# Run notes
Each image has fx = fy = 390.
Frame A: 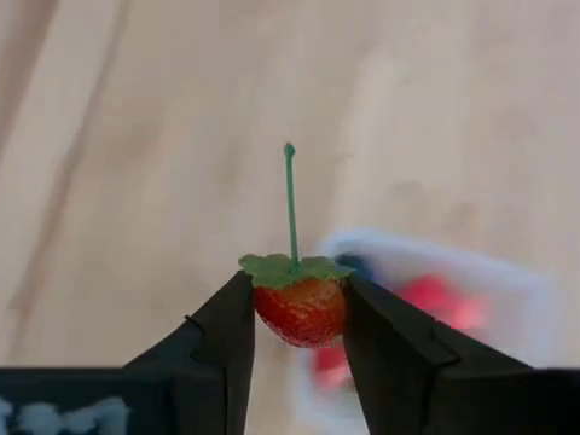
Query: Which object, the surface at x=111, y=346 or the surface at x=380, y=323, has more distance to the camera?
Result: the surface at x=111, y=346
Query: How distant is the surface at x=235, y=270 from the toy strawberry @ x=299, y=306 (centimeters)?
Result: about 18.9 cm
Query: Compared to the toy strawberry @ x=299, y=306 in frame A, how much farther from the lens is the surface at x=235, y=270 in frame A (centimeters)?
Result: about 18.3 cm
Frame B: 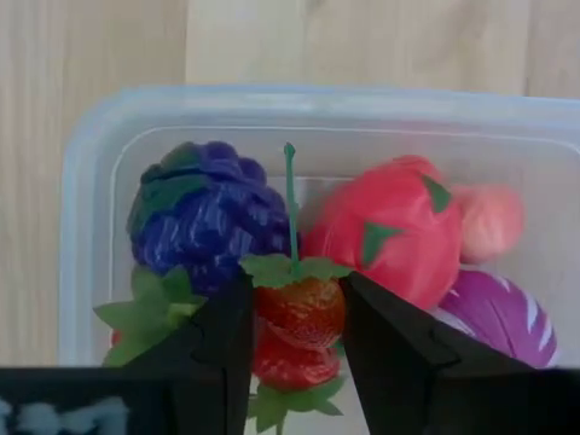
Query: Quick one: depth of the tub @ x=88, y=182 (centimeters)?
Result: about 15.1 cm
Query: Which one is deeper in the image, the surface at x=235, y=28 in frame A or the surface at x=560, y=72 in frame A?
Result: the surface at x=560, y=72 in frame A
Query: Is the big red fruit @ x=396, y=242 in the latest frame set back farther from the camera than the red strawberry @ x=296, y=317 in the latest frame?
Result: yes
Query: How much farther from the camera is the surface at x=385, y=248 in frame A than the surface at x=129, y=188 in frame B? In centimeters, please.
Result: 15.5 cm
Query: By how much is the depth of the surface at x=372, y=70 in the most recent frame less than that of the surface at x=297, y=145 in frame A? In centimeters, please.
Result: 13.5 cm
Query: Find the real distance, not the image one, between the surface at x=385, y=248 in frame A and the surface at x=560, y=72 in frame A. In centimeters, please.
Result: about 24.6 cm
